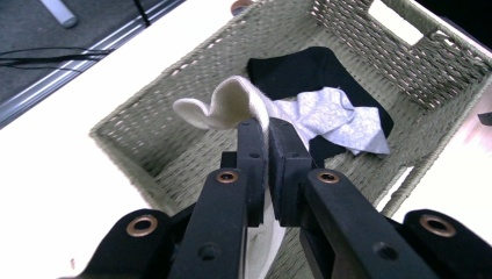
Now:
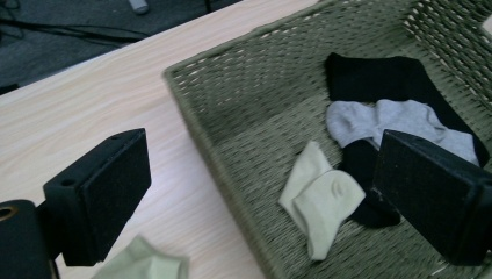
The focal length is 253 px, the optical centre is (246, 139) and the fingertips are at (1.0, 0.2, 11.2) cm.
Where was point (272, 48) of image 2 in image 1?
[186, 78]
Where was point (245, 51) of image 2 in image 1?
[161, 90]
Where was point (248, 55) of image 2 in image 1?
[166, 91]
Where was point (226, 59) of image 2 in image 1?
[146, 102]
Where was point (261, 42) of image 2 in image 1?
[173, 78]
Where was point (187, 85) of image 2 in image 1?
[117, 133]
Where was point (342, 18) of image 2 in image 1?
[246, 33]
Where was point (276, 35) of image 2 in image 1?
[186, 68]
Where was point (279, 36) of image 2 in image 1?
[189, 68]
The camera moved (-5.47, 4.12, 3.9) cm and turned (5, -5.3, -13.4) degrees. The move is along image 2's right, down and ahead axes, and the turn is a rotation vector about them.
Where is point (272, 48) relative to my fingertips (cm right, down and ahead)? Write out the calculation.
Same point in image 1: (186, 78)
Lens distortion: small
With the camera's turn undone = (186, 78) rotated by (-5, 5.3, 13.4) degrees = (224, 92)
Shift in x = 224 - 272 = -48 px
Pixels from centre = 224 - 246 = -22 px
Depth = (focal length * move right - pixels from centre * move ahead) / shift = (253 * (-5.47) - (-22) * 3.9) / (-48) = (-1383.91 - (-85.8)) / (-48) = -1298.11 / (-48) = 27.0 cm
Right of the camera = (x - centre x) * depth / focal length = (272 - 246) * 27.0 / 253 = 2.8 cm
Down from the camera = (y - centre y) * depth / focal length = (48 - 139) * 27.0 / 253 = -9.7 cm
Offset = (right, down, depth) - fingertips = (2.8, -9.7, 27.0) - (1.0, 0.2, 11.2) = (1.8, -9.9, 15.8) cm
If I closed now, would that point be between the fingertips? no
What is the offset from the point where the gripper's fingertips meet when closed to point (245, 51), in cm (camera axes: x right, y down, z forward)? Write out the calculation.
Same point in image 1: (161, 90)
Lens distortion: small
With the camera's turn undone = (161, 90) rotated by (-5, 5.3, 13.4) degrees = (198, 98)
Shift in x = 198 - 245 = -47 px
Pixels from centre = 198 - 246 = -48 px
Depth = (focal length * move right - pixels from centre * move ahead) / shift = (253 * (-5.47) - (-48) * 3.9) / (-47) = (-1383.91 - (-187.2)) / (-47) = -1196.71 / (-47) = 25.5 cm
Right of the camera = (x - centre x) * depth / focal length = (245 - 246) * 25.5 / 253 = -0.1 cm
Down from the camera = (y - centre y) * depth / focal length = (51 - 139) * 25.5 / 253 = -8.9 cm
Offset = (right, down, depth) - fingertips = (-0.1, -8.9, 25.5) - (1.0, 0.2, 11.2) = (-1.1, -9.1, 14.3) cm
If I closed now, would that point be between the fingertips? no
